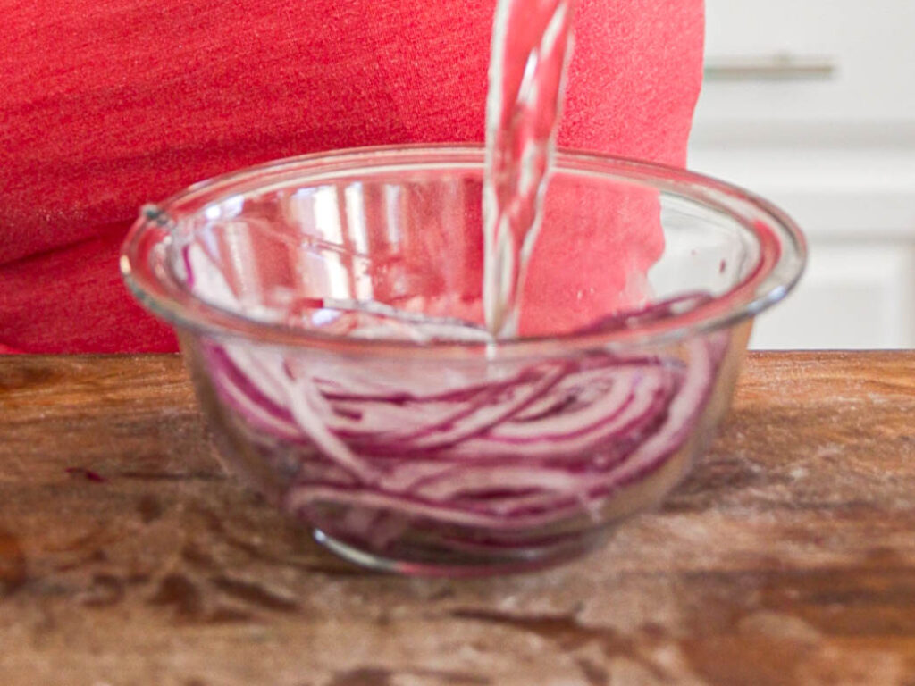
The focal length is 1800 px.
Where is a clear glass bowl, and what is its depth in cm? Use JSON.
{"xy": [432, 380], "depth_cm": 47.6}
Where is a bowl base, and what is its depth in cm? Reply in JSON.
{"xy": [465, 560], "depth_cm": 50.8}
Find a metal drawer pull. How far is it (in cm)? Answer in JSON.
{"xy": [769, 68], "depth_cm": 134.5}
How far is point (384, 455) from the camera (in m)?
0.485
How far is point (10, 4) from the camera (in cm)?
83.9
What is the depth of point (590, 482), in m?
0.493
